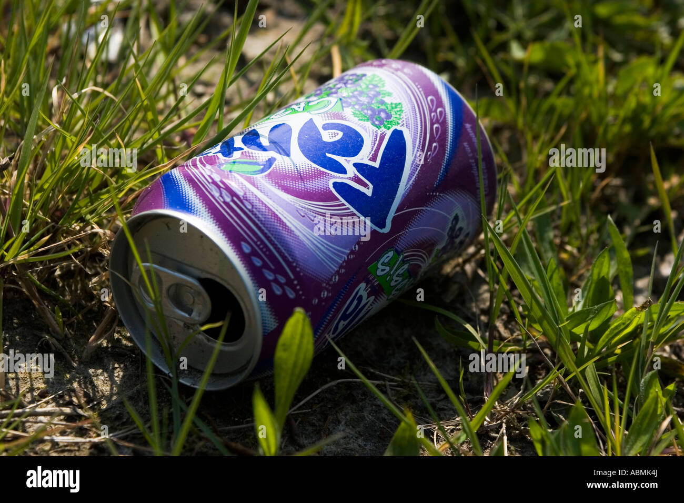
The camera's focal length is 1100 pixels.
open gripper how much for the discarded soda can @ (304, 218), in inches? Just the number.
2.4
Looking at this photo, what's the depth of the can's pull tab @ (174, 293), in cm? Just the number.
30.1
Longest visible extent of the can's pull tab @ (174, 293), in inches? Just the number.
0.9
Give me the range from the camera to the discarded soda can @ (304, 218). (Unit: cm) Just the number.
28.9
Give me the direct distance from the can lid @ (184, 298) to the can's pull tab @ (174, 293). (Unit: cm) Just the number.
0.3
